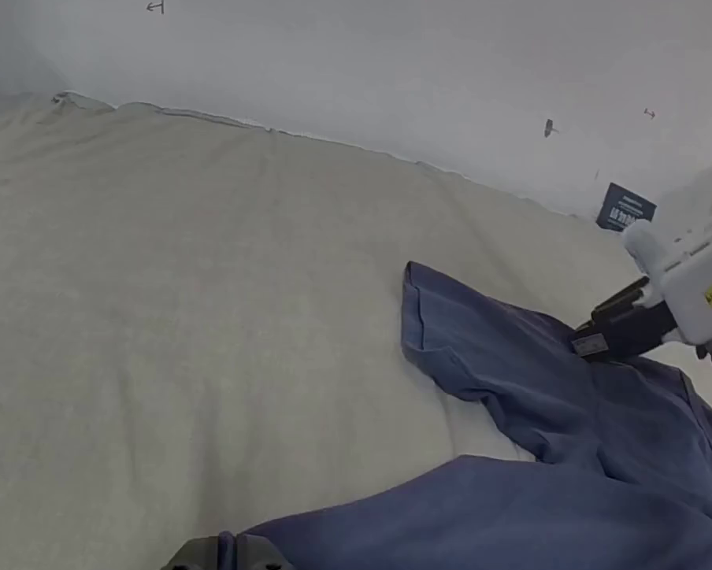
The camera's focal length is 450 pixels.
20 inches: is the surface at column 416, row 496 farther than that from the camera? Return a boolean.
false

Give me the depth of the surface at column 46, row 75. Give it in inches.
37.5 inches

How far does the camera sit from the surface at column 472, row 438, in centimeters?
27.3 centimeters

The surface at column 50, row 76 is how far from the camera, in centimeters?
95.5 centimeters

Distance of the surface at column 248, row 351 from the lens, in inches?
10.9 inches

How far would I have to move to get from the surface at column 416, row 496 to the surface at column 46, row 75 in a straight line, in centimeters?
132.6 centimeters

